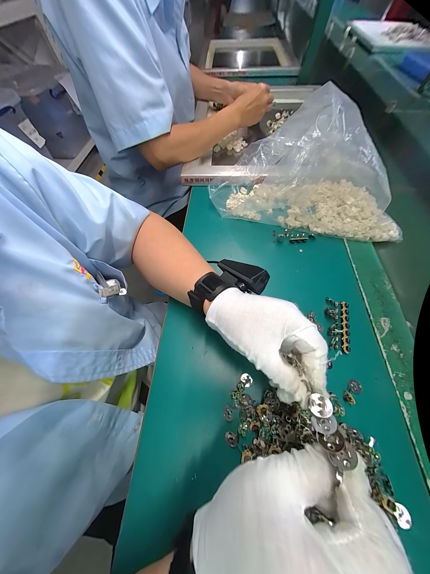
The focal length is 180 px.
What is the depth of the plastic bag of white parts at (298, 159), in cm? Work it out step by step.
Edges: (208, 187), (389, 186)
Real size ~ 32.2 cm
Size in pixels = sqrt((389 - 208)**2 + (187 - 186)**2) = 181 px
Distance = focal length * real size / size in pixels = 180 * 32.2 / 181 = 32.0 cm
